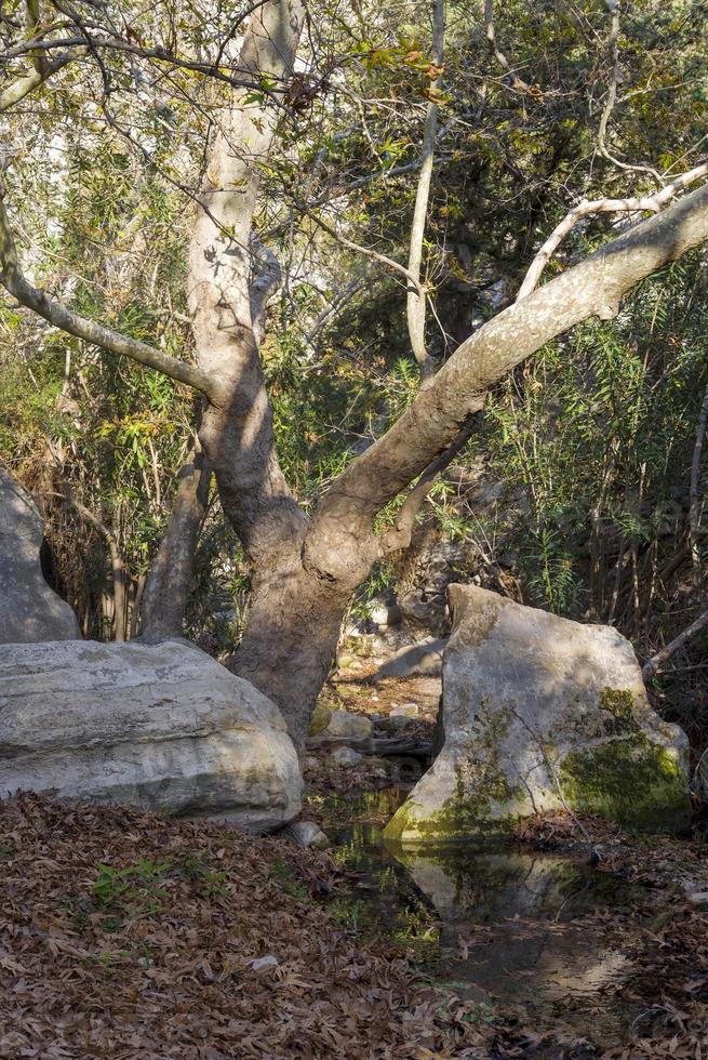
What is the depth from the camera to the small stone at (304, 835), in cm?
661.7
